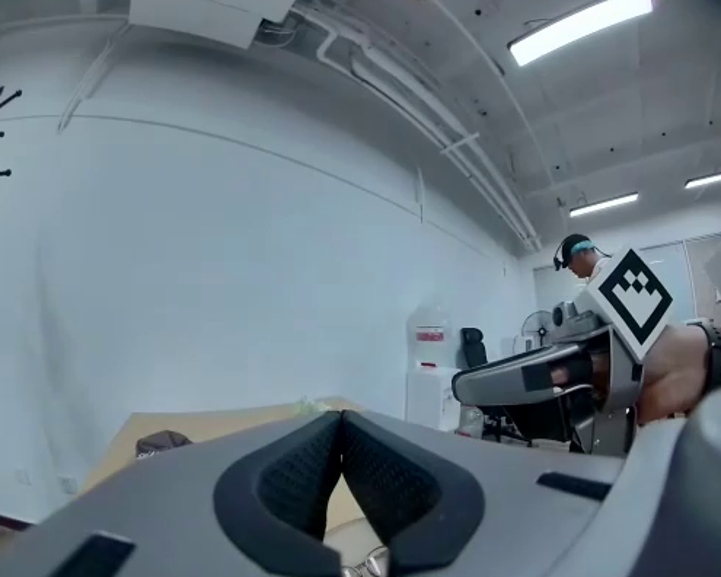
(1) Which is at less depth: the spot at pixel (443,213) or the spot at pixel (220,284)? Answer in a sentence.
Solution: The closer one is the spot at pixel (220,284).
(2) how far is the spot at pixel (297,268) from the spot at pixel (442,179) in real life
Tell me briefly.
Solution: Close to 8.1 ft.
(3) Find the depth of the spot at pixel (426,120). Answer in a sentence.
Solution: The spot at pixel (426,120) sits about 5.9 ft away.
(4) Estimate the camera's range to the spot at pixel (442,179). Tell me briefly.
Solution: Around 9.1 ft.
